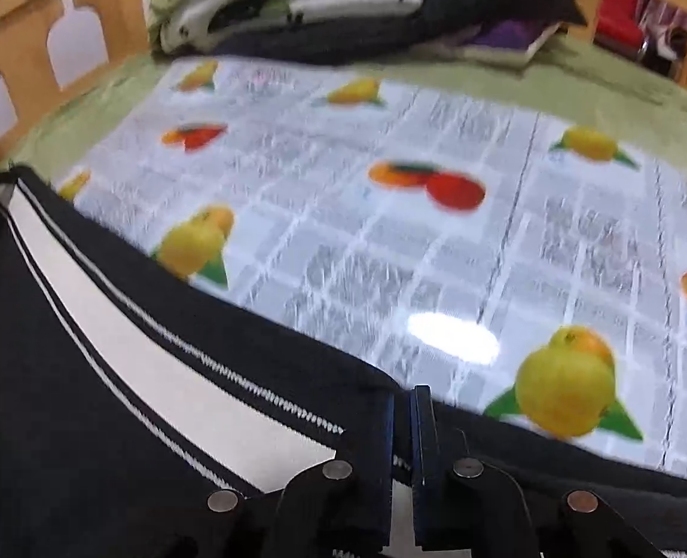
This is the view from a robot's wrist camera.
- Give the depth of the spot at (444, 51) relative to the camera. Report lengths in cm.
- 44.3 cm
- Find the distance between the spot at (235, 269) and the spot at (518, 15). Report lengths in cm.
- 52.5 cm
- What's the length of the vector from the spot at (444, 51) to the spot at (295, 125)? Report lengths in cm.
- 28.3 cm
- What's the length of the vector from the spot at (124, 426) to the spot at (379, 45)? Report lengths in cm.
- 49.6 cm
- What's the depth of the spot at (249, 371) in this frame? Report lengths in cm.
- 16.8 cm
